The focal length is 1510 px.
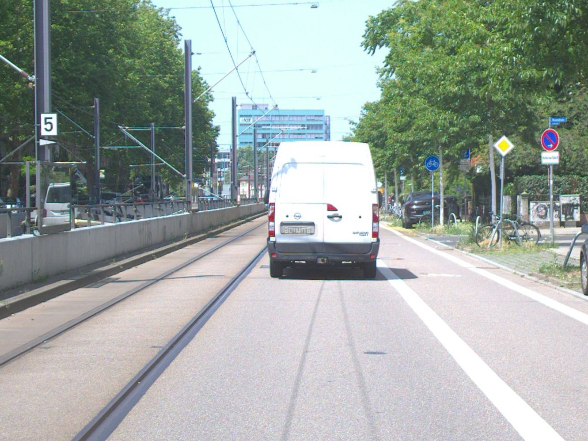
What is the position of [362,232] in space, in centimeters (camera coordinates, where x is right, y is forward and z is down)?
(119, 2658, 22)

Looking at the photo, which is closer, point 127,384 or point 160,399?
point 160,399

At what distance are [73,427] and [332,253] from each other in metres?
16.7

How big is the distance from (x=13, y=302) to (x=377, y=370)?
765 centimetres

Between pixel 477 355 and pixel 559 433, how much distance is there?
475 centimetres

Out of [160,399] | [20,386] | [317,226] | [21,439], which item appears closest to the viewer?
[21,439]

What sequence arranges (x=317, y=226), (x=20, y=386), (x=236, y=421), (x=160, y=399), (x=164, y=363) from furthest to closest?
(x=317, y=226), (x=164, y=363), (x=20, y=386), (x=160, y=399), (x=236, y=421)

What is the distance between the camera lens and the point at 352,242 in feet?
87.1

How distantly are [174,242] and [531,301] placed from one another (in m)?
22.6

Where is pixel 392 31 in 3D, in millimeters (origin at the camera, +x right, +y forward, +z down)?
(4433, 67682, -8410)

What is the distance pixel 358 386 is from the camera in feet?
40.4

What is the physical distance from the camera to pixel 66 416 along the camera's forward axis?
1057cm

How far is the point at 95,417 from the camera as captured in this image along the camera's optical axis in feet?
34.1

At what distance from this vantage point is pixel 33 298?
20.5m

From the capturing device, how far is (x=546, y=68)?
26.1 meters

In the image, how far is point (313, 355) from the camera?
47.9 feet

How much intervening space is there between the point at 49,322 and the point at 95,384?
6.32 meters

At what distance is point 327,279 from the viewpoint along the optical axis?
2723cm

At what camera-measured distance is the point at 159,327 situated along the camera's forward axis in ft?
57.2

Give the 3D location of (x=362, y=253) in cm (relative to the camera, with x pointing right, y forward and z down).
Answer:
(119, 2658, 57)

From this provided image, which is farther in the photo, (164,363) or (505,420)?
(164,363)

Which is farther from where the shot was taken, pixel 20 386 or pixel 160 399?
pixel 20 386

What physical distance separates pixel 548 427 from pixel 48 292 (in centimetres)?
1267
